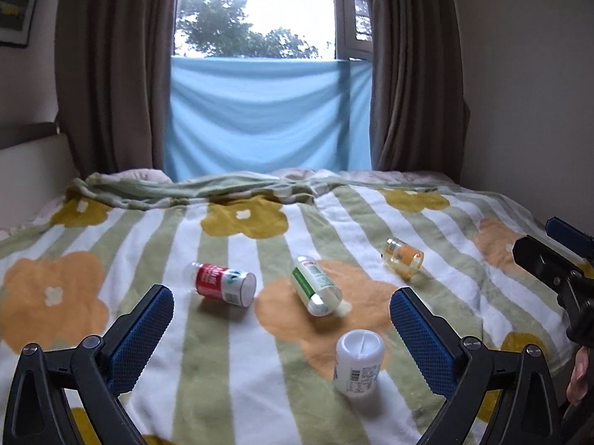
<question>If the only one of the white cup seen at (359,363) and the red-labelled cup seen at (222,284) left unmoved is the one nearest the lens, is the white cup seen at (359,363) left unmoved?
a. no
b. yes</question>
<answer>b</answer>
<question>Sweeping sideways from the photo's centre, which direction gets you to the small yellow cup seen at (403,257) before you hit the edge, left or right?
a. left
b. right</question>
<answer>b</answer>
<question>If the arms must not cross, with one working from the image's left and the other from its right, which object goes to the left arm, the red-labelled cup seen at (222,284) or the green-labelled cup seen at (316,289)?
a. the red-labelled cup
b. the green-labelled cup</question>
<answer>a</answer>
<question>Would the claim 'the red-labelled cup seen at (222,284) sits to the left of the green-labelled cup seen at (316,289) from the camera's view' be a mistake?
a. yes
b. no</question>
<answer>b</answer>
